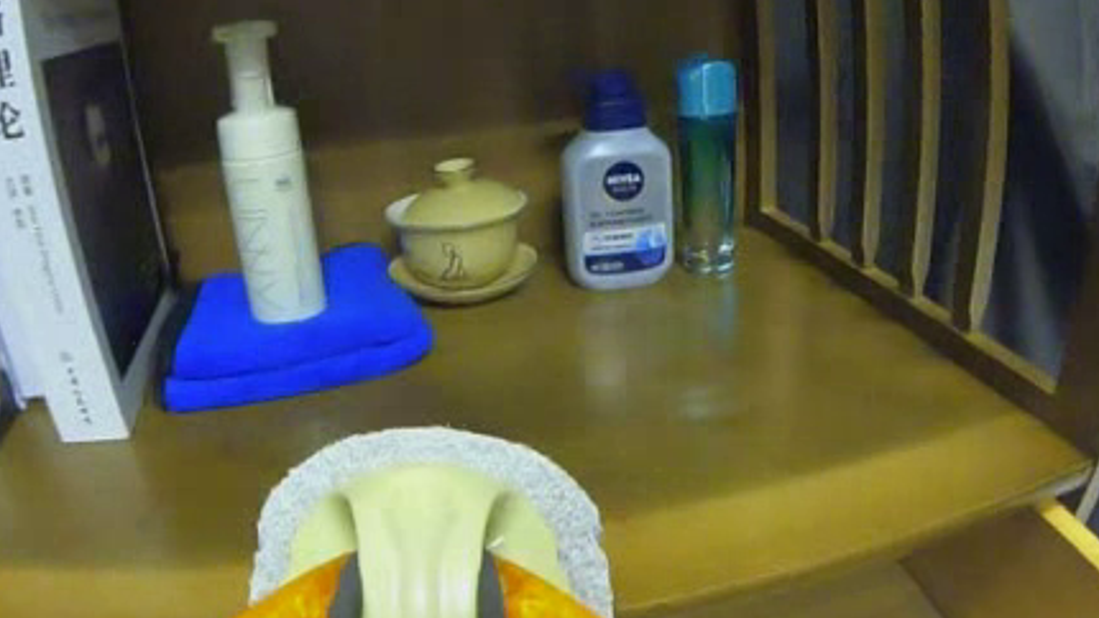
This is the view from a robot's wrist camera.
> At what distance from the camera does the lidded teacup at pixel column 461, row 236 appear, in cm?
About 45.7 cm
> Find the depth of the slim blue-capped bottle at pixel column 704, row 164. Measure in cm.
About 47.5 cm
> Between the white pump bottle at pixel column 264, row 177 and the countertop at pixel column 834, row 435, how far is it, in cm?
About 30.9 cm
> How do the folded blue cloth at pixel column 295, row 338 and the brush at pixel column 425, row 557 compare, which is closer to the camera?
The brush
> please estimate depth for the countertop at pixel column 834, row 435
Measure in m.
About 0.311 m
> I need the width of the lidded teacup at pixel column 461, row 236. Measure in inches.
About 3.1 in
